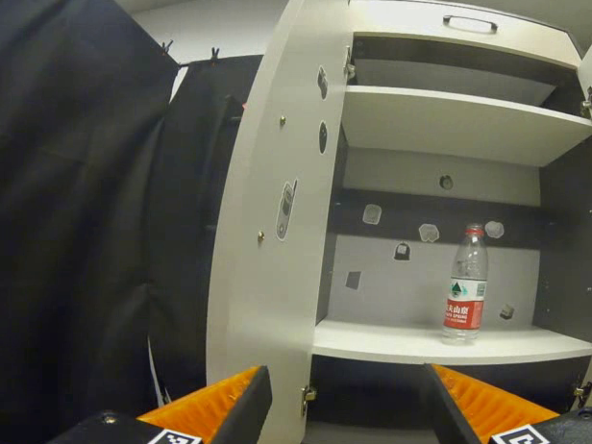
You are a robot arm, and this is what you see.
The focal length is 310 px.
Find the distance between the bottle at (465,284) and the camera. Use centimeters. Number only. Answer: 40.5
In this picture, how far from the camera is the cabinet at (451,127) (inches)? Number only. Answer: 19.9
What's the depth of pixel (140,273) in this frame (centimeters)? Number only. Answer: 87.6
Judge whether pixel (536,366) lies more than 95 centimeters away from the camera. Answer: No.
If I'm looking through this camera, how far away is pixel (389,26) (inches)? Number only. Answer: 17.6
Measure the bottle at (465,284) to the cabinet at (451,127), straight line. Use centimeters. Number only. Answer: 33.7
